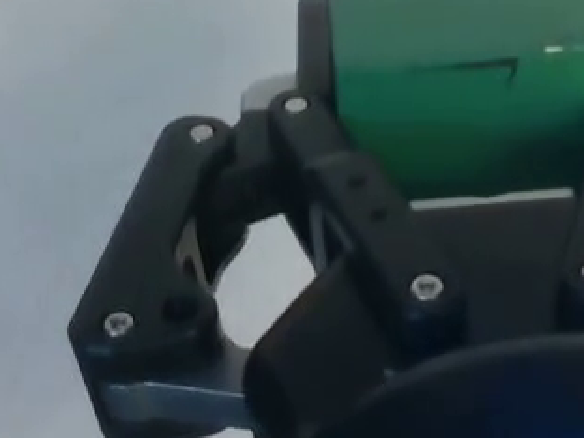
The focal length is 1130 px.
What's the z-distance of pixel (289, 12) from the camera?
Pixel (289, 12) appears at a camera distance of 39 cm.

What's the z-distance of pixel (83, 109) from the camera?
Pixel (83, 109) appears at a camera distance of 41 cm.

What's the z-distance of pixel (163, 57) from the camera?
Pixel (163, 57) appears at a camera distance of 40 cm.

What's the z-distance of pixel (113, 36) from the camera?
Pixel (113, 36) appears at a camera distance of 39 cm.

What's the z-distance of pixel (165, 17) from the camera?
Pixel (165, 17) appears at a camera distance of 39 cm.

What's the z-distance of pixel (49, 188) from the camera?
Pixel (49, 188) appears at a camera distance of 43 cm.

